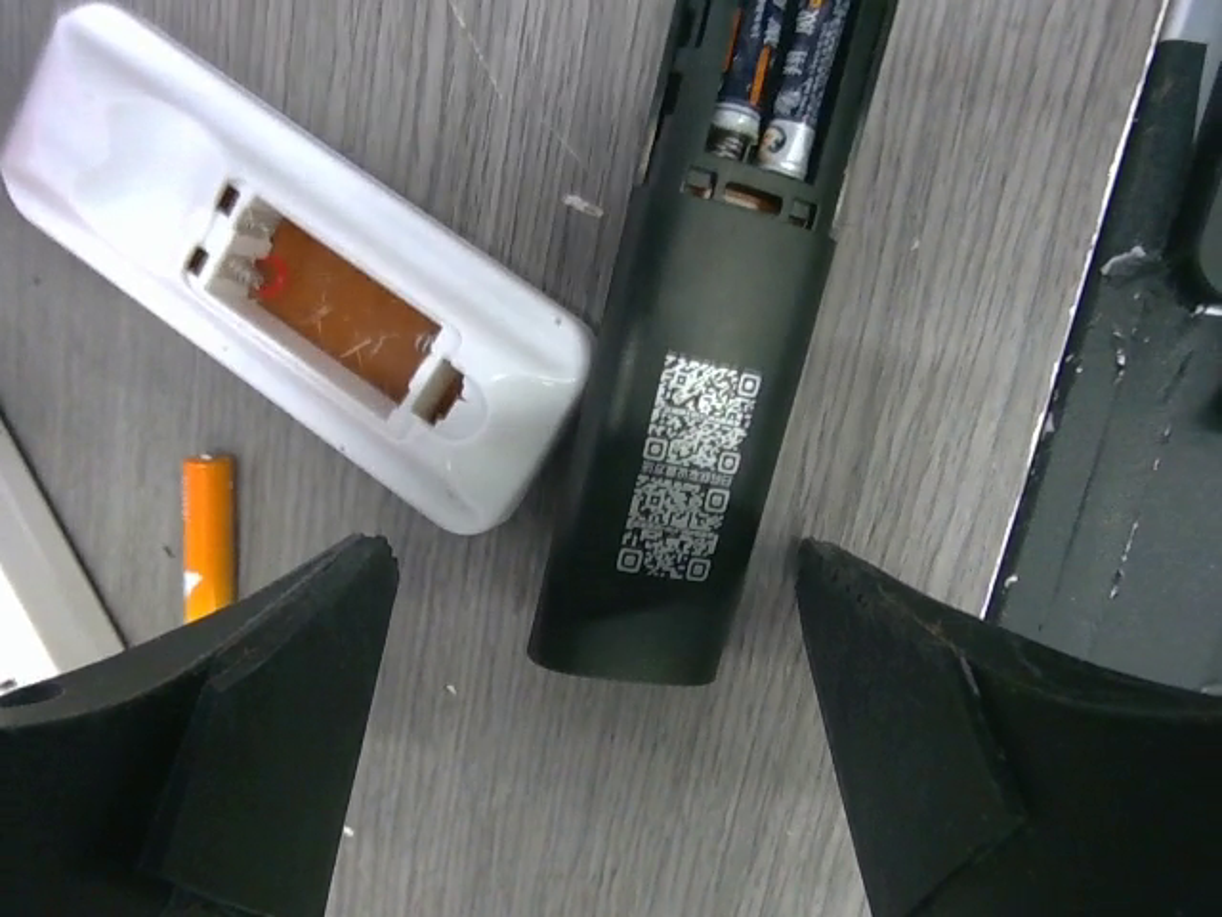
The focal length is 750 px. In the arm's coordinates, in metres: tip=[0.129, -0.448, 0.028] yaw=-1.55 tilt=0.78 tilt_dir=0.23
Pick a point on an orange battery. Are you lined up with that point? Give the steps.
Orange battery: pixel (210, 554)
Going straight down, the gripper lands at: (595, 554)
Error right in the picture ≈ -0.090 m
Error up in the picture ≈ -0.006 m
Picture right, in the arm's axes = (cos(yaw), sin(yaw)) = (cos(-1.55), sin(-1.55)) = (0.021, -1.000)
Picture up, in the arm's axes = (-sin(yaw), cos(yaw)) = (1.000, 0.021)
Move = error right · picture right + error up · picture up = -0.090 · (0.021, -1.000) + (-0.006) · (1.000, 0.021) = (-0.008, 0.090) m
New position = tip + move = (0.129, -0.448) + (-0.008, 0.090) = (0.121, -0.358) m
Distance to move = √((-0.008)² + 0.090²) = 0.090 m
Lined up (within 0.02 m)? 0.090 ≥ 0.02, so no
